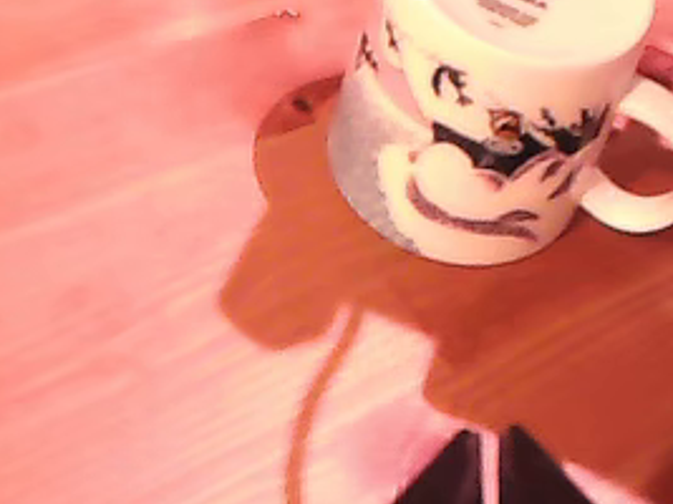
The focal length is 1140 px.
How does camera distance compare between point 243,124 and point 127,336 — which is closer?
point 127,336

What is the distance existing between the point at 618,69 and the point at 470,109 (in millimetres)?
40

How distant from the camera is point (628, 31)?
11.35 inches

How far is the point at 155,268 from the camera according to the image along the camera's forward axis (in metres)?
0.321

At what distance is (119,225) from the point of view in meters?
0.328

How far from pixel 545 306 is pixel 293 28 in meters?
0.128

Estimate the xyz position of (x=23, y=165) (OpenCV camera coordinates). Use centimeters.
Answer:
(-8.8, -2.5, 33.4)

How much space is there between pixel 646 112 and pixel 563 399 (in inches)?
3.30

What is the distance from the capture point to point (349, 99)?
0.330 m

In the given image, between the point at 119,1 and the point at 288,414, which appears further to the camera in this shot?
the point at 119,1

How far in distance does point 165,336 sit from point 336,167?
7.6 centimetres

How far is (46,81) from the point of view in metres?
0.353

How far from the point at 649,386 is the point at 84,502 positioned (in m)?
0.156

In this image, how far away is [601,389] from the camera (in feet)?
1.051

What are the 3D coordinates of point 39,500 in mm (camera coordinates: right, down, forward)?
(-69, 59, 281)

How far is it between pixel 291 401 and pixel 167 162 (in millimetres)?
85

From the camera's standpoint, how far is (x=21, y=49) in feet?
1.176

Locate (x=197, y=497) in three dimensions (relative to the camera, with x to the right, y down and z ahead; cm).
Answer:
(-3.3, 6.0, 28.6)

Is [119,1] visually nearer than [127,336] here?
No

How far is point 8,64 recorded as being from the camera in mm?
354

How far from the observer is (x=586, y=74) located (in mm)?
281
